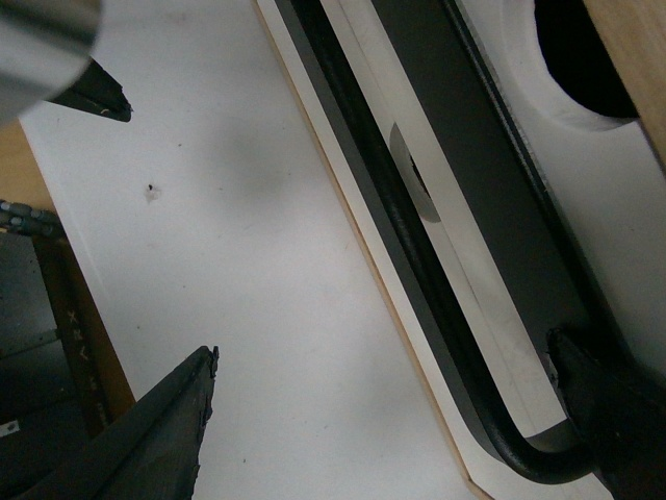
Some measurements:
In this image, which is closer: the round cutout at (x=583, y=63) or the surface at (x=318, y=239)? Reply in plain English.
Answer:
The round cutout at (x=583, y=63) is closer.
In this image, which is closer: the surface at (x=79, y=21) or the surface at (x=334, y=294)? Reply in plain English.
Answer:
The surface at (x=79, y=21) is closer.
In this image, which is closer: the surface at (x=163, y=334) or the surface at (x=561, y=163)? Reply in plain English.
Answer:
The surface at (x=561, y=163) is closer.
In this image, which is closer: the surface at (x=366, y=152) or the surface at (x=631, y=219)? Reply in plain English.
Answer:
The surface at (x=631, y=219) is closer.
